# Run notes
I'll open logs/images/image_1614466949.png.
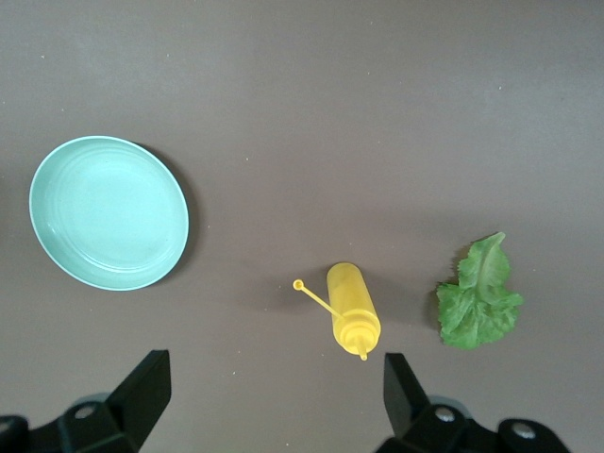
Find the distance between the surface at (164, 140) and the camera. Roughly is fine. About 18 inches.
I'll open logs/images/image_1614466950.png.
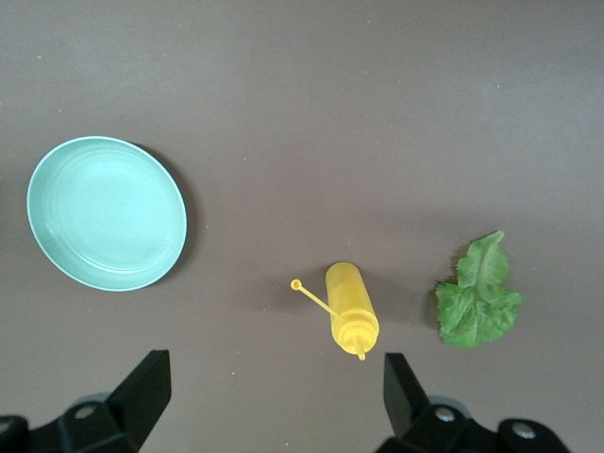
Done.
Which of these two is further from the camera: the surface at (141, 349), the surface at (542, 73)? The surface at (141, 349).
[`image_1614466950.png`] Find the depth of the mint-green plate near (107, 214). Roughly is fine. About 19 inches.
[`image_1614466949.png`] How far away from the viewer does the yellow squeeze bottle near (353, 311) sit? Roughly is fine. About 14 inches.
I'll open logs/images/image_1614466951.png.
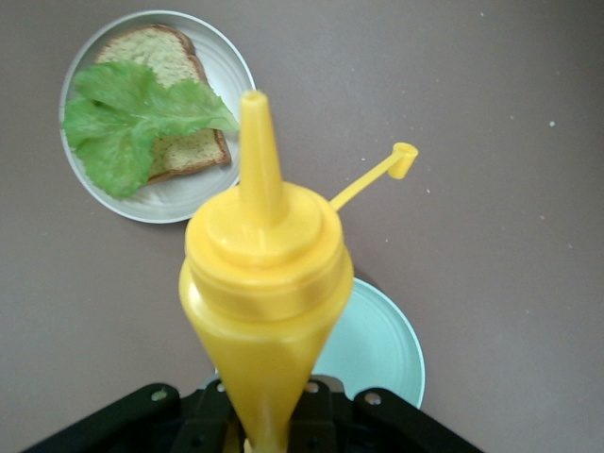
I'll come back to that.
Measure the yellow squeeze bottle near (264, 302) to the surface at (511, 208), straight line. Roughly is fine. About 13 inches.
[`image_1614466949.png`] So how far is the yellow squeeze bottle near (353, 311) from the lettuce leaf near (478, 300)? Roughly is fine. About 9 inches.
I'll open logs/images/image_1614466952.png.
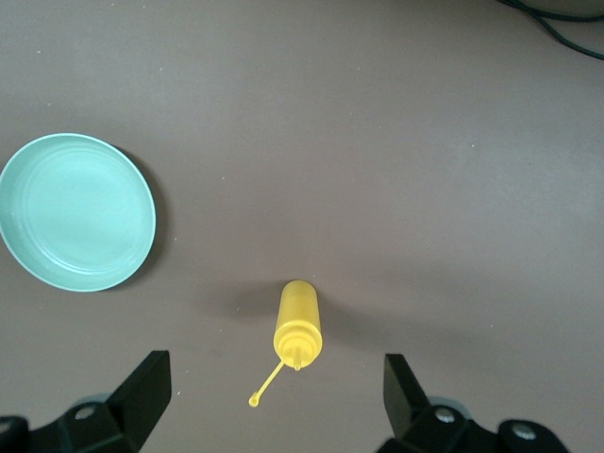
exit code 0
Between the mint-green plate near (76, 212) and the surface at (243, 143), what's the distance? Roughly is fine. About 9 inches.
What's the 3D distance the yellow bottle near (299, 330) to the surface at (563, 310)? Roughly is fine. About 15 inches.
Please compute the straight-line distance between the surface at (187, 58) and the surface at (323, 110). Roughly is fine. About 7 inches.
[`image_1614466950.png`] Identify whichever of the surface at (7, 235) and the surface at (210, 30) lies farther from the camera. The surface at (7, 235).
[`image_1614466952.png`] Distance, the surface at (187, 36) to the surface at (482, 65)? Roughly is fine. About 14 inches.
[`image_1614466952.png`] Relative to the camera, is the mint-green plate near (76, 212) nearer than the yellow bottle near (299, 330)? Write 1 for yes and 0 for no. 0
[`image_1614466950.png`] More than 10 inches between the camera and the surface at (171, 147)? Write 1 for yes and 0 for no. 1
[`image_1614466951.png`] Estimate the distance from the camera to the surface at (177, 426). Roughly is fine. About 4 inches.
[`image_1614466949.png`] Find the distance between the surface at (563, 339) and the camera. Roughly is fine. About 21 inches.
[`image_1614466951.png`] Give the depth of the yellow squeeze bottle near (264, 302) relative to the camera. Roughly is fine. About 3 inches.
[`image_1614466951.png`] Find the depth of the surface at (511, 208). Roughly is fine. About 13 inches.
